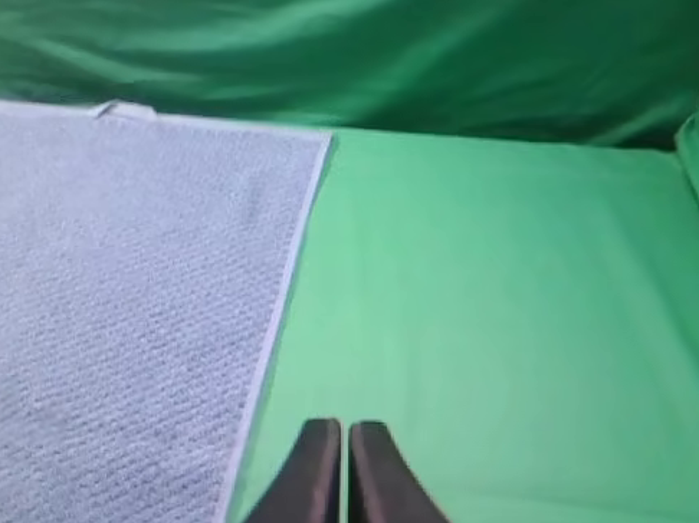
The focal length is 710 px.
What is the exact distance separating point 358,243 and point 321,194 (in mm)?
68

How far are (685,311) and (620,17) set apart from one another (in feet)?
0.832

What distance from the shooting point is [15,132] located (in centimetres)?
67.1

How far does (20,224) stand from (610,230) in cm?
47.6

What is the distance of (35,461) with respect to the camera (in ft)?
1.392

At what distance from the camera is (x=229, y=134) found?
0.668 meters

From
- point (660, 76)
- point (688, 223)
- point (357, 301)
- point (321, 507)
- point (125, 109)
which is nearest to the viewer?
point (321, 507)

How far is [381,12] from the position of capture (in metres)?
0.624

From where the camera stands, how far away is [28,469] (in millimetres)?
422

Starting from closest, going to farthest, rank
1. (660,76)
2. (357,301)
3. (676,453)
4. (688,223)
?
(676,453), (357,301), (688,223), (660,76)

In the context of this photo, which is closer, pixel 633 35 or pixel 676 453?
pixel 676 453

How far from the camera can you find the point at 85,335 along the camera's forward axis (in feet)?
1.624

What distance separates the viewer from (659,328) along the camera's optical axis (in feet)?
1.642

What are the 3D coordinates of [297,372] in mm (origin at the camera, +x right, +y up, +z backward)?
(-35, -75, -475)

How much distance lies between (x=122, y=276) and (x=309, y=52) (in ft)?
0.907

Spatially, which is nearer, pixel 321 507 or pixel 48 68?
pixel 321 507

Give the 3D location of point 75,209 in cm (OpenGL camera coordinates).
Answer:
(-22.9, 4.4, -59.3)

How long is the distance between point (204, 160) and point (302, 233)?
5.31 inches

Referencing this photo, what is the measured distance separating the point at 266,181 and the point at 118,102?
0.204 metres

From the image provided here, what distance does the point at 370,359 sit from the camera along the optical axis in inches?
18.98

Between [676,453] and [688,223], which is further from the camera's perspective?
[688,223]

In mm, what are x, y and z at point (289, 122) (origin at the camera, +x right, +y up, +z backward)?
(-60, 140, -712)

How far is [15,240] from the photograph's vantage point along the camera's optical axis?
1.853ft
